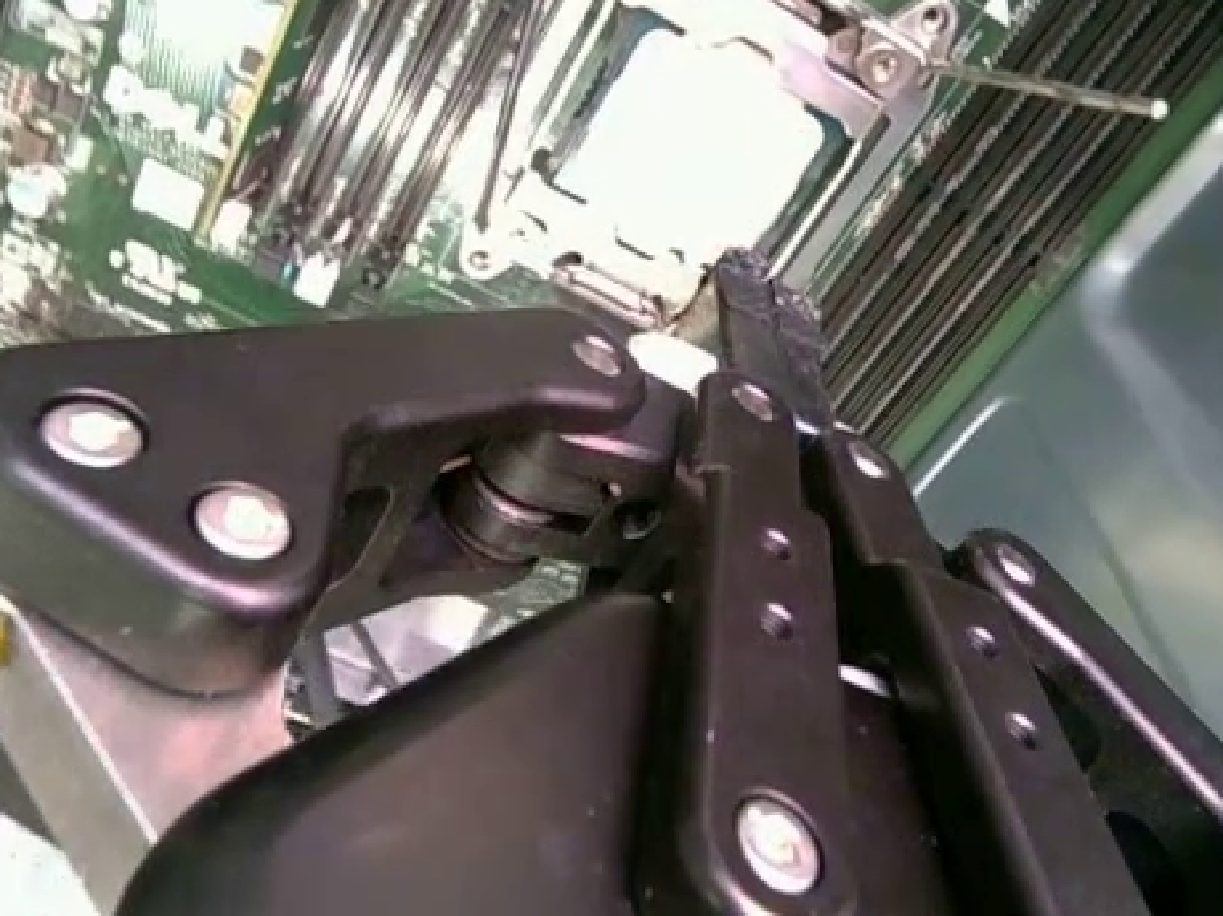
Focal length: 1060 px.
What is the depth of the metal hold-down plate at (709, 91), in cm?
21.6
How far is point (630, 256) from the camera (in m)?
0.23
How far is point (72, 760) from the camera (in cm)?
6.6
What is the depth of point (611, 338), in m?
0.12
